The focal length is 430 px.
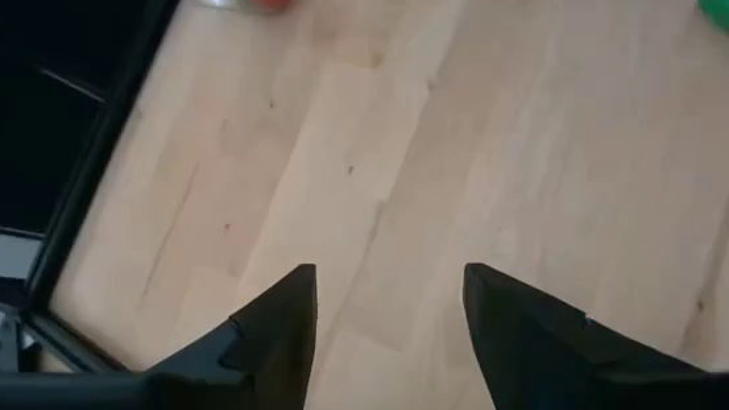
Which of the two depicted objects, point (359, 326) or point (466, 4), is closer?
point (359, 326)

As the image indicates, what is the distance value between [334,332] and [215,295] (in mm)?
109

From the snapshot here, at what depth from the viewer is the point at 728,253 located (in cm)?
23.7

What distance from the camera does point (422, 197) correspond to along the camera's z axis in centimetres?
30.3

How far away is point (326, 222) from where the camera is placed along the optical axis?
0.32 meters

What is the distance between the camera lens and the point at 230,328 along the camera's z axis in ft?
0.22

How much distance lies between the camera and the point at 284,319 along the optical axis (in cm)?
7.2

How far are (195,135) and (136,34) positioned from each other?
0.451 feet

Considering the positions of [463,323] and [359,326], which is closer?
[463,323]

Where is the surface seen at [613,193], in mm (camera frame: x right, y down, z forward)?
(150, -7, 263)

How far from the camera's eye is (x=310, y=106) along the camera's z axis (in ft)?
1.16

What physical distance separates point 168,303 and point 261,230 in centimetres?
10.7

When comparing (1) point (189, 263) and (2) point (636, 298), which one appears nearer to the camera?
(2) point (636, 298)

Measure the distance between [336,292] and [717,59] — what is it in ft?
0.91

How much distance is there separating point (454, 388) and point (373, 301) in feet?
0.25

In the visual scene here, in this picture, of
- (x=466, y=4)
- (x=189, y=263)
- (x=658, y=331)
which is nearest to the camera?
(x=658, y=331)

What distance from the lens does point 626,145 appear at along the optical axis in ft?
0.88

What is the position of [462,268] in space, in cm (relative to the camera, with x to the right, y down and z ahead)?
(6.4, 4.2, 28.2)

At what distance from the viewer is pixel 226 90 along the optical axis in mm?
390

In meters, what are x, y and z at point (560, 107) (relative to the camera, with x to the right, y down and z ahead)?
(0.128, -0.064, 0.286)

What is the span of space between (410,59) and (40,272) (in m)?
0.40

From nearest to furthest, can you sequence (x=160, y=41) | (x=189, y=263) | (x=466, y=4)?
(x=466, y=4), (x=189, y=263), (x=160, y=41)

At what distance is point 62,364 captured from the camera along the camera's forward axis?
1.201 ft
